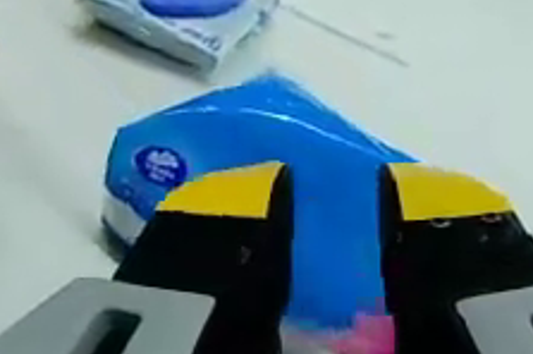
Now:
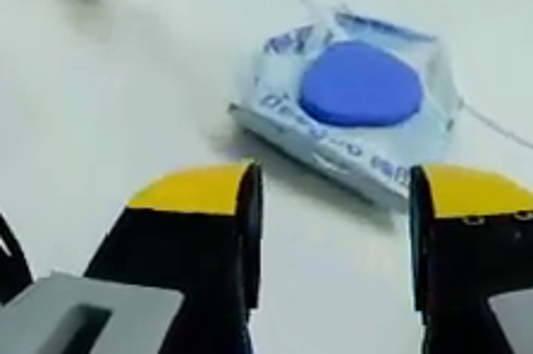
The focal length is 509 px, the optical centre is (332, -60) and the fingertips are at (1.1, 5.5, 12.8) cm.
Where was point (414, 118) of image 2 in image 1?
[234, 11]
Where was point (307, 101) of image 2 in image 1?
[145, 0]
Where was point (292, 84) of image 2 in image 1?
out of view
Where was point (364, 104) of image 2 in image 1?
out of view
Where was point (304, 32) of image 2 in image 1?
out of view
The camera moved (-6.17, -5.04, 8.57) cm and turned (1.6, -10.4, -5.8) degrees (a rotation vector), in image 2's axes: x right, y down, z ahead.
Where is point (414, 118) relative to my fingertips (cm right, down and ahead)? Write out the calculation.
Match in image 1: (234, 11)
Lens distortion: too large to triangulate
Estimated depth ~ 30.2 cm
Right of the camera ~ 5.1 cm
Down from the camera ~ 11.1 cm
From the fingertips = (right, down, depth) - fingertips = (5.1, 11.1, 30.2) - (1.1, 5.5, 12.8) = (4.0, 5.6, 17.4) cm
Would the fingertips close on that exact spot? no
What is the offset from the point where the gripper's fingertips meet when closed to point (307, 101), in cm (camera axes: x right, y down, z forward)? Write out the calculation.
Match in image 1: (145, 0)
Lens distortion: small
Without the rotation = (145, 0) rotated by (-1.6, 10.4, 5.8) degrees = (238, -3)
Shift in y = -3 - 101 = -104 px
Pixels from centre = -3 - (-60) = 57 px
Depth = (focal length * move down - pixels from centre * move ahead) / shift = (509 * (-5.04) - 57 * 8.57) / (-104) = (-2565.36 - 488.49) / (-104) = -3053.85 / (-104) = 29.4 cm
Right of the camera ~ -1.5 cm
Down from the camera ~ 9.6 cm
From the fingertips = (right, down, depth) - fingertips = (-1.5, 9.6, 29.4) - (1.1, 5.5, 12.8) = (-2.6, 4.1, 16.6) cm
Would the fingertips close on that exact spot? no
